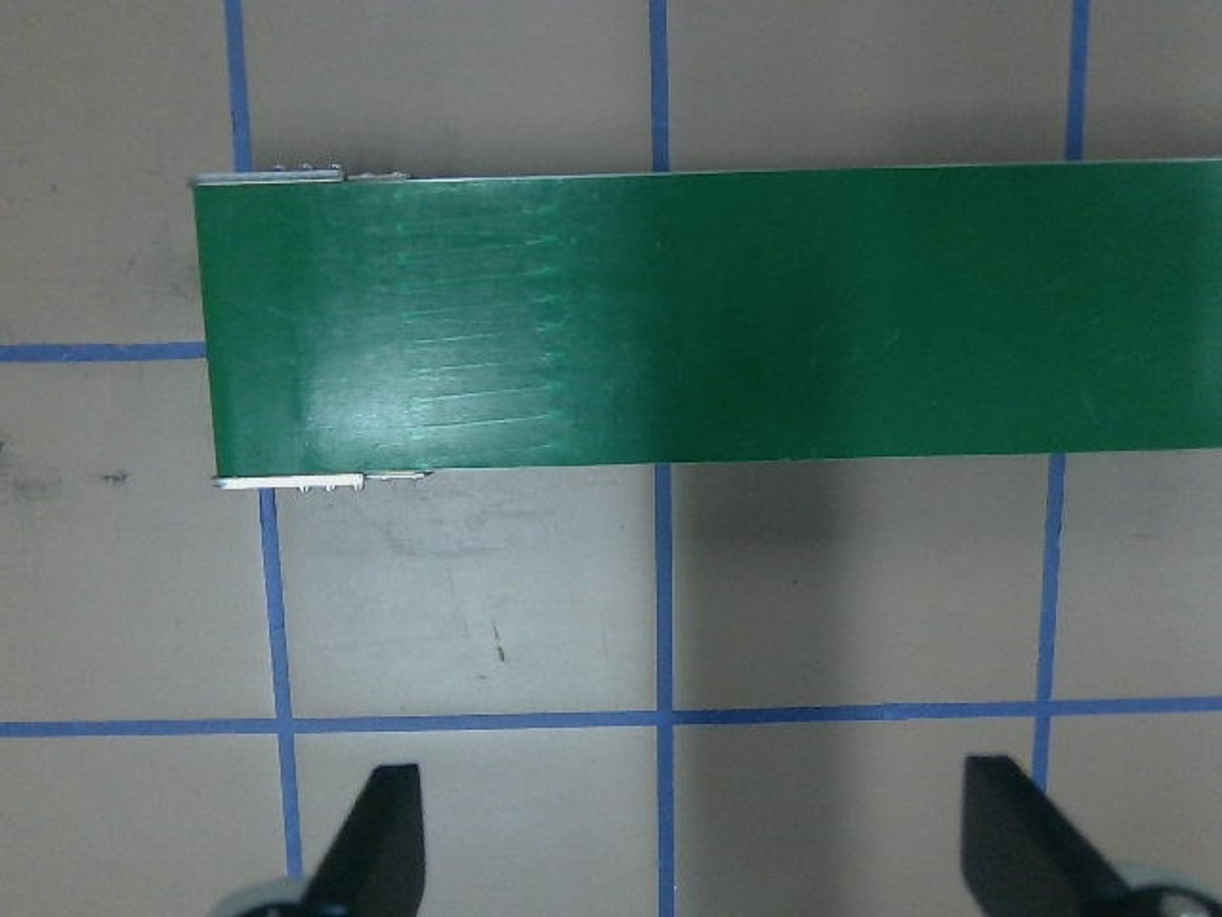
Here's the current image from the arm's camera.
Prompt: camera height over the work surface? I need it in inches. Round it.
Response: 21 inches

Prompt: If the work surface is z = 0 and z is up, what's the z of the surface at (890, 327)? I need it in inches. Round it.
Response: 3 inches

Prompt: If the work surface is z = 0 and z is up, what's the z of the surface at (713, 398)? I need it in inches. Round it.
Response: 3 inches

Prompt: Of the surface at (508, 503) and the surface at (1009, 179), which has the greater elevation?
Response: The surface at (1009, 179)

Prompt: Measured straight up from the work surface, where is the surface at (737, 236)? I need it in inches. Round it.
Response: 3 inches

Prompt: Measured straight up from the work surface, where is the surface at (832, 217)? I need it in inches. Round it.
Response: 3 inches

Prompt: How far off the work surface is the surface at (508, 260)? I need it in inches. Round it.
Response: 3 inches

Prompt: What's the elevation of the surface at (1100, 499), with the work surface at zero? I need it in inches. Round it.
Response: 0 inches

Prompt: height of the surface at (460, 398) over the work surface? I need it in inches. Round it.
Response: 3 inches

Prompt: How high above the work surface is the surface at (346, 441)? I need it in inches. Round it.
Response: 3 inches

